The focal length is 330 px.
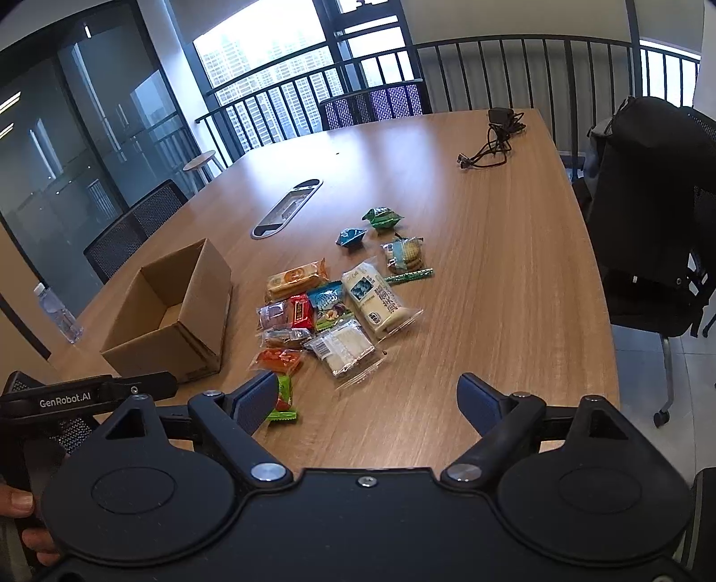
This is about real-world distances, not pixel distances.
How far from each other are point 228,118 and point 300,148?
166.9 cm

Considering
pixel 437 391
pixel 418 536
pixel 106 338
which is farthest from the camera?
pixel 106 338

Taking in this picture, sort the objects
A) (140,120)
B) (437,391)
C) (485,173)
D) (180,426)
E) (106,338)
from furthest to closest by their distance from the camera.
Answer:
1. (140,120)
2. (485,173)
3. (106,338)
4. (437,391)
5. (180,426)

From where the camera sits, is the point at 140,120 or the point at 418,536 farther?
the point at 140,120

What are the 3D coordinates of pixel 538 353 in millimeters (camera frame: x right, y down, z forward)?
(174, 58, 306)

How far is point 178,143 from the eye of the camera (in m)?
2.262

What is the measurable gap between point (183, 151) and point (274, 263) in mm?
2528

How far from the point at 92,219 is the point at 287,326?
2245mm

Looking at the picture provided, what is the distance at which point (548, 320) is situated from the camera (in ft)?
1.080

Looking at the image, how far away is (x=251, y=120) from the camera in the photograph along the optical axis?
2152 millimetres

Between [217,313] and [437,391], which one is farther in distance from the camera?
[217,313]

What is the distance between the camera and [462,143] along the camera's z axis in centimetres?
74.6

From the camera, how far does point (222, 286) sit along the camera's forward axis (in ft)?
1.578

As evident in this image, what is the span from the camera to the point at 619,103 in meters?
1.197

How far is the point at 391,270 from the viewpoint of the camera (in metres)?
0.454

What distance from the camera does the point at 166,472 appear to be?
0.049m

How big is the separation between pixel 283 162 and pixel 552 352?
995 mm

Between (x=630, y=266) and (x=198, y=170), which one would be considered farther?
(x=198, y=170)

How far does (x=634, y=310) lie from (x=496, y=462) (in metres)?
0.769

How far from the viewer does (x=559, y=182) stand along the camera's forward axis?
0.524 meters

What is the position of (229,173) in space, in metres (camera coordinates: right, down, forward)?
(-0.538, -0.478, 1.162)

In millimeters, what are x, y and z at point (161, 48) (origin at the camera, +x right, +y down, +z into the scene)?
(-1677, -2013, 1748)

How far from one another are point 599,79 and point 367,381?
6.337ft
